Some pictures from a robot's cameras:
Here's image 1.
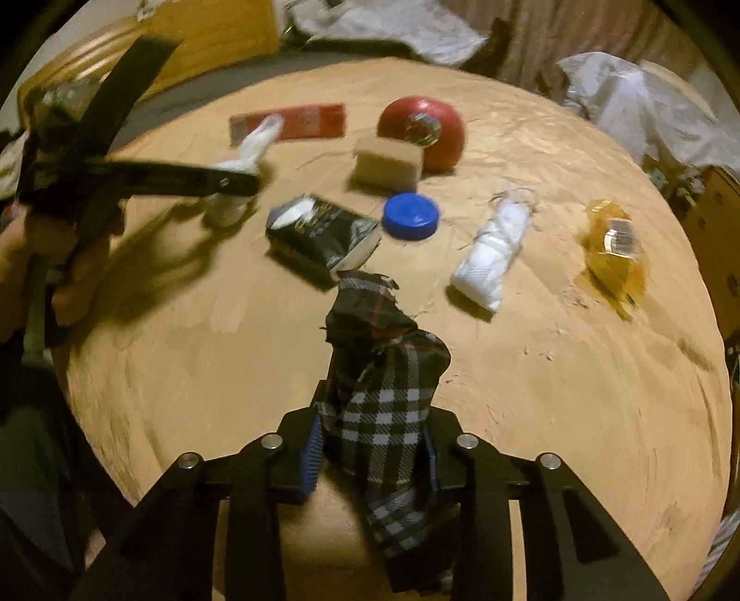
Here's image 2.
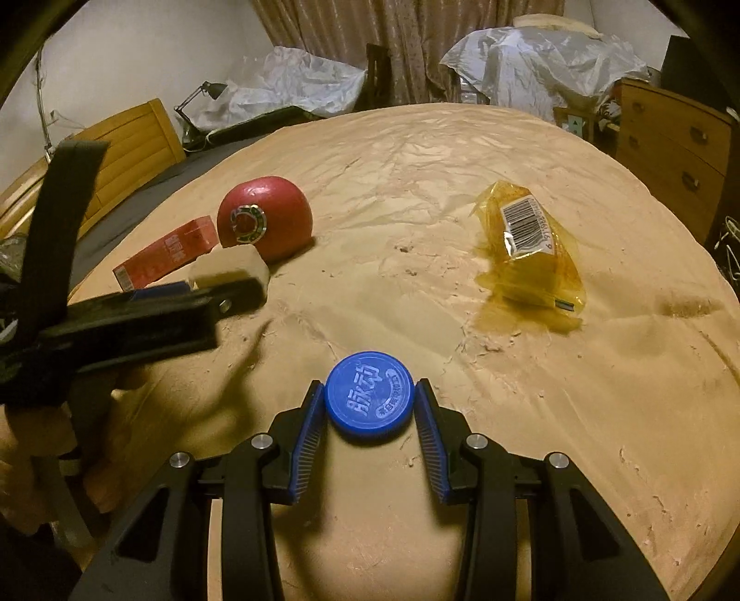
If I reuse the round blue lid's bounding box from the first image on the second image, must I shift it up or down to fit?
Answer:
down
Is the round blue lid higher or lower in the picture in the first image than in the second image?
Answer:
higher
